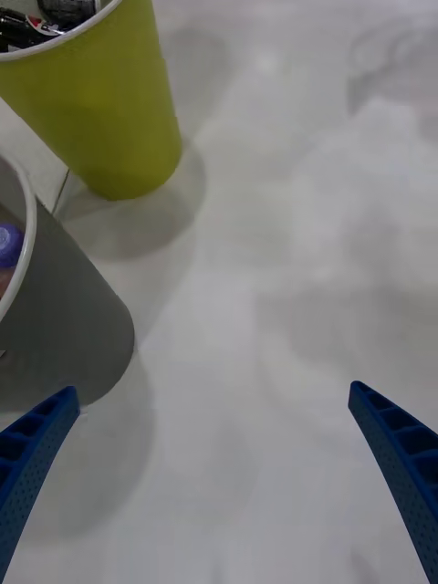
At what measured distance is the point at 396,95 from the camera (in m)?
0.494

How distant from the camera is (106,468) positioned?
0.378 m

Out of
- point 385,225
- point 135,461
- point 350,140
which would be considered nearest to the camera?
point 135,461

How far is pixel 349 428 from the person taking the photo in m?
0.352

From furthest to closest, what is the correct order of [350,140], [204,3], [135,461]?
[204,3] → [350,140] → [135,461]

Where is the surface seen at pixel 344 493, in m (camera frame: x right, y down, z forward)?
(0.118, 0.186, 0.332)

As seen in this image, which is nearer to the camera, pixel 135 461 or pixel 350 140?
pixel 135 461

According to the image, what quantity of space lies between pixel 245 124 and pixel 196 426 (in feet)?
1.368

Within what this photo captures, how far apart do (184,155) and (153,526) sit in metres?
0.462

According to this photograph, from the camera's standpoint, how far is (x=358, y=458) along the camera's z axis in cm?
34.0

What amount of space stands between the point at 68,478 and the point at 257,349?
0.805 ft

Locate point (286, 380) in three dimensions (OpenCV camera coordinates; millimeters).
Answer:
(73, 92, 378)

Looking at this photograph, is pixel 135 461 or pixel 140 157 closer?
pixel 135 461

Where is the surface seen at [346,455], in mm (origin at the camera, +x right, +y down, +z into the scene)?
(124, 156, 343)

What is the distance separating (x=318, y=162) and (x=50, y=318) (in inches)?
15.25

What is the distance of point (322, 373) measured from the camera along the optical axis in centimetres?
37.5

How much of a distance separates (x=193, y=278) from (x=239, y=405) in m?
0.160

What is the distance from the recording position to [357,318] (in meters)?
0.390

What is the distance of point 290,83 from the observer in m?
0.536

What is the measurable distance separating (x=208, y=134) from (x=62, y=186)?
0.232 m

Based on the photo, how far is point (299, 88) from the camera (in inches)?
20.86

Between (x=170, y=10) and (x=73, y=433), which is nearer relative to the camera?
(x=73, y=433)

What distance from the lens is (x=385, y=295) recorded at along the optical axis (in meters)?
0.394
